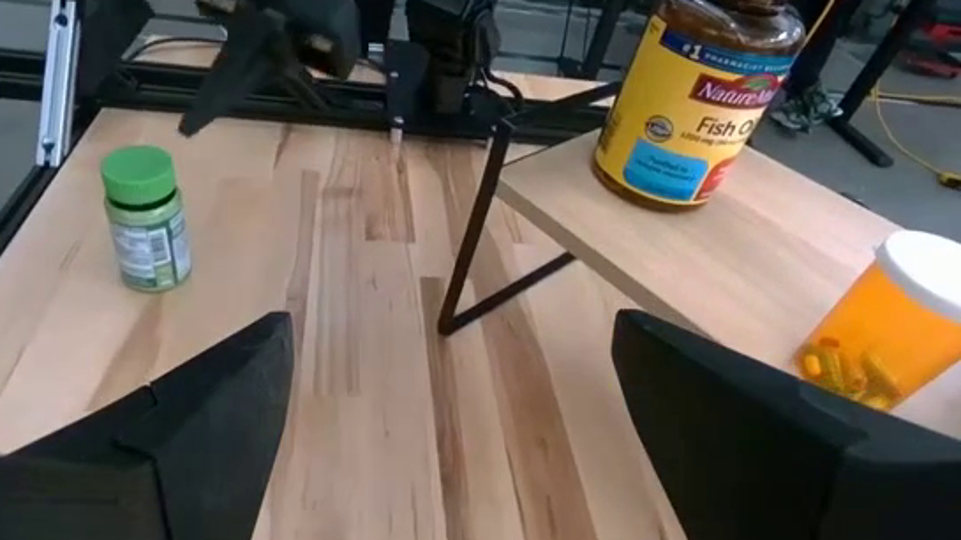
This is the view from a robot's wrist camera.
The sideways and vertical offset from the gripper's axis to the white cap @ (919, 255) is 7.3 inches right and 1.1 inches down.
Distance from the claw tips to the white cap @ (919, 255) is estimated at 8.5 inches.
